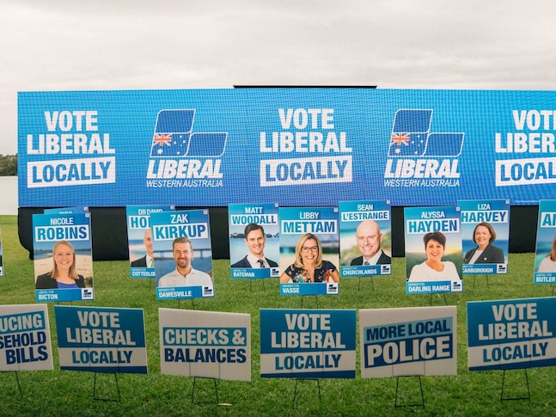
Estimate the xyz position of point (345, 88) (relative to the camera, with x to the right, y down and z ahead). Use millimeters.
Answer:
(1555, -2790, 14389)

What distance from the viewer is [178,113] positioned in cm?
1463

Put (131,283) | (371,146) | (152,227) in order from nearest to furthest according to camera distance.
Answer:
(152,227), (131,283), (371,146)

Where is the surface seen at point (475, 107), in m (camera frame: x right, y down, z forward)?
(4.64, -2.38, 14.43)

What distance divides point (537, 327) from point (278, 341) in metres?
2.18

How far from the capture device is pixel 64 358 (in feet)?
18.0

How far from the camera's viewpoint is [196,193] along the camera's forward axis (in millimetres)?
14619

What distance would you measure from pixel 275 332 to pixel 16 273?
9.33 metres

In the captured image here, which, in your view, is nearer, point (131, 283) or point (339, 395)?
point (339, 395)

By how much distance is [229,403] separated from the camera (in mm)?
5593

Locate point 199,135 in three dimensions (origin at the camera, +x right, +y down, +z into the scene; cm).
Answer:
(-182, -170, 1460)

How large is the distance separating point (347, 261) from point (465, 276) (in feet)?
9.10

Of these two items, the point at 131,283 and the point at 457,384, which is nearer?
the point at 457,384

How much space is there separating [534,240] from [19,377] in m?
11.9

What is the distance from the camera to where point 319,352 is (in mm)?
5123

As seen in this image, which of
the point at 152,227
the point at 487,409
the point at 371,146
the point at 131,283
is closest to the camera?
the point at 487,409

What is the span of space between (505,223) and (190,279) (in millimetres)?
4985

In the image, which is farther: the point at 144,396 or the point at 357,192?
the point at 357,192

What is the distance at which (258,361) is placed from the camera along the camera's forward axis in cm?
667

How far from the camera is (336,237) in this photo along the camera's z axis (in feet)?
29.2

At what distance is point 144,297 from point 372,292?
3581 millimetres

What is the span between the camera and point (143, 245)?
407 inches

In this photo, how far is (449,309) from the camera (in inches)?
198
